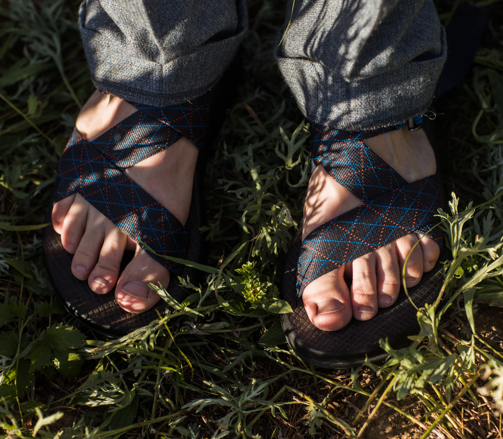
> What is the true 3D distance from the rolled trouser cuff at (363, 92) to the sandal at (354, 242)?
0.10 m
> is the sandal at (354, 242) more distant from the lens than the surface at (252, 94)
no
> Would you say the rolled trouser cuff at (363, 92) sits under 0.73 m away from the camera?
yes
